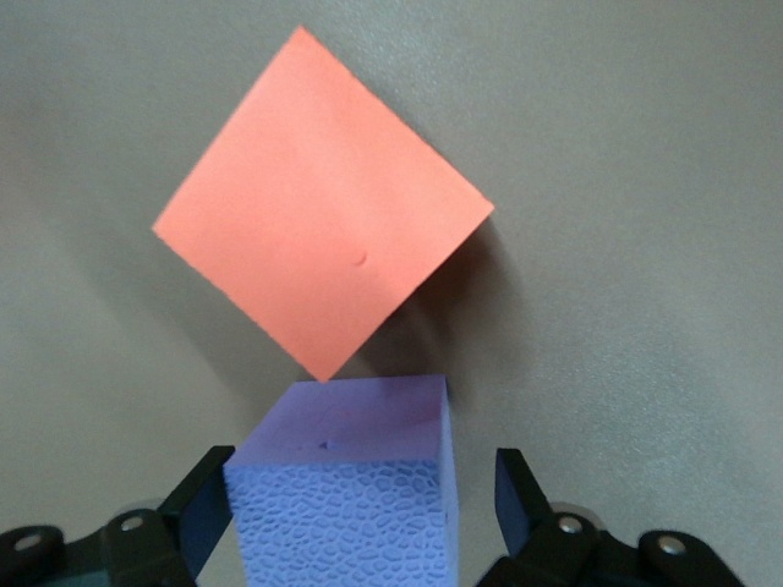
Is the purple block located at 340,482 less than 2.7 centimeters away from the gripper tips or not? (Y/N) N
